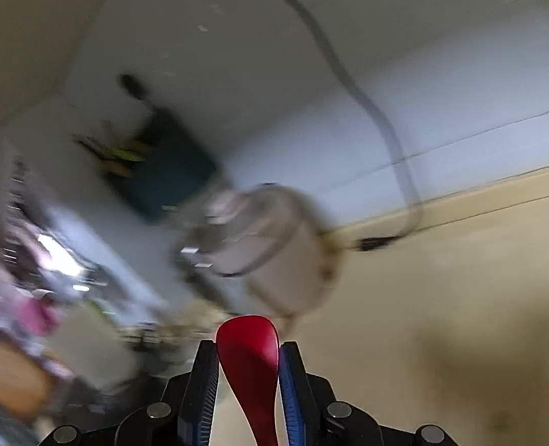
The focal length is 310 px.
Of the red plastic spoon at [250, 358] and the spot at [436, 298], the one in front from the camera's view is the red plastic spoon at [250, 358].
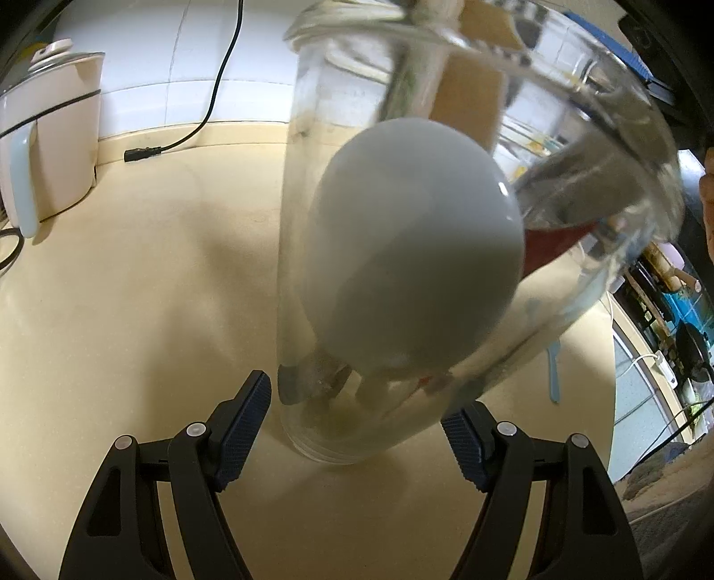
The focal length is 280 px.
Of the spot at [495, 406] and the spot at [150, 378], the one in front from the camera's view is the spot at [150, 378].
